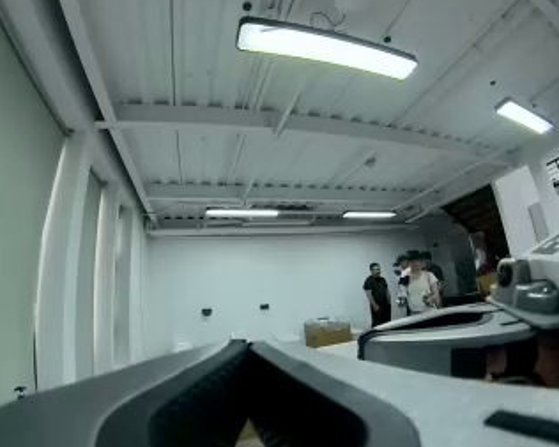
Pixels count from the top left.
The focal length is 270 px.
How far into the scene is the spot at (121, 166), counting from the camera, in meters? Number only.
2.82

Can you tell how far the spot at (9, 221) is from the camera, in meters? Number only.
1.05

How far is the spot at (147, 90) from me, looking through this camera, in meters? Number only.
1.95

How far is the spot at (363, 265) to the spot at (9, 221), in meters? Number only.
5.53

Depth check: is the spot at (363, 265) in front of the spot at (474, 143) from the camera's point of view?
no

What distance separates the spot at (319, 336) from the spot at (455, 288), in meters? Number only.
2.87

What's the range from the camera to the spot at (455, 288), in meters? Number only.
4.86

